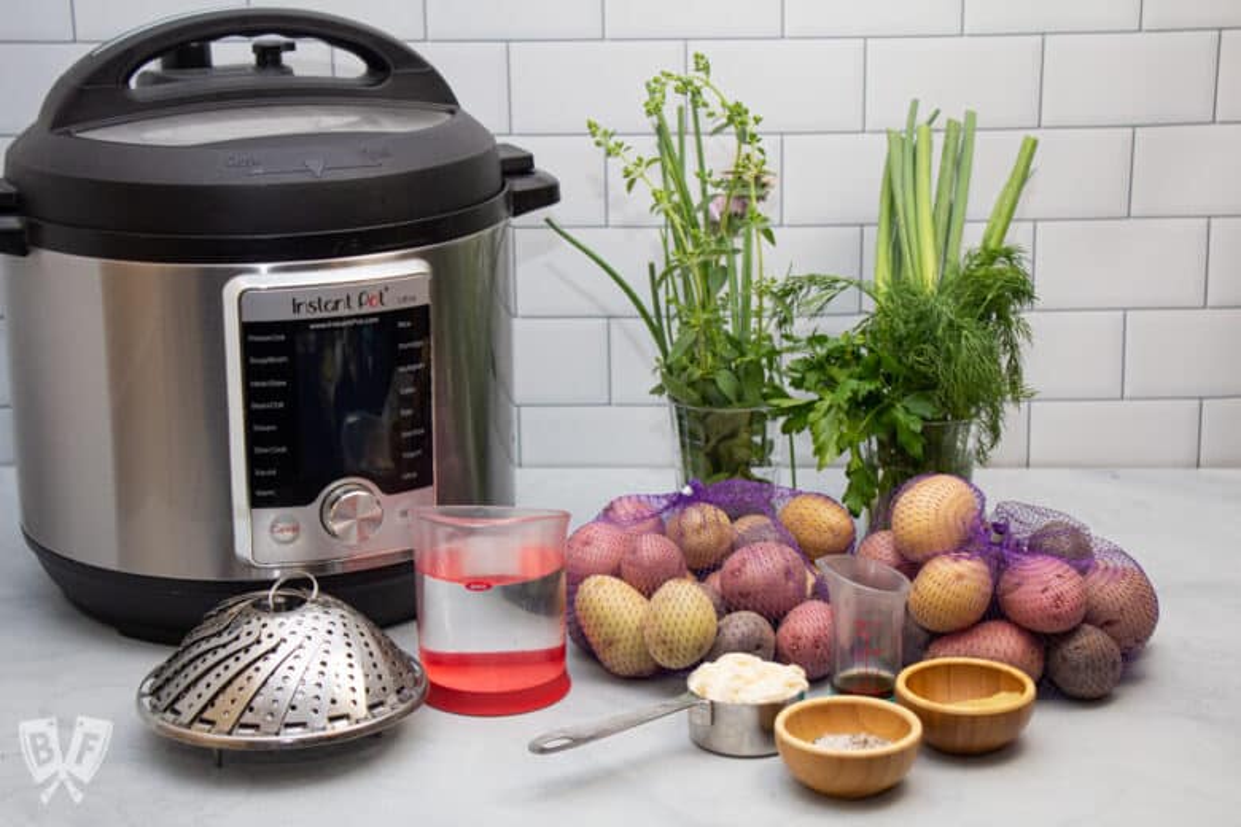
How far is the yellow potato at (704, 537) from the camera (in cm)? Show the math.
Edges: (685, 506), (720, 563)
Real span ≈ 4.0 cm
Apparent span = sqrt((720 - 685)^2 + (563 - 506)^2) = 67 px
Focal length ≈ 3000 px
Depth = focal length * real span / apparent span = 3000 * 4.0 / 67 = 179.1 cm
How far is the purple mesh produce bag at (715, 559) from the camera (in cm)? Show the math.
Edges: (566, 547), (852, 547)
Real span ≈ 17.4 cm
Apparent span = 852 - 566 = 286 px
Depth = focal length * real span / apparent span = 3000 * 17.4 / 286 = 182.5 cm
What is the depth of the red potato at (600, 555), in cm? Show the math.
Edges: (566, 547), (624, 547)
Real span ≈ 3.6 cm
Apparent span = 624 - 566 = 58 px
Depth = focal length * real span / apparent span = 3000 * 3.6 / 58 = 186.2 cm
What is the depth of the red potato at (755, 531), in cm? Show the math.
Edges: (734, 534), (778, 534)
Real span ≈ 2.7 cm
Apparent span = 778 - 734 = 44 px
Depth = focal length * real span / apparent span = 3000 * 2.7 / 44 = 184.1 cm
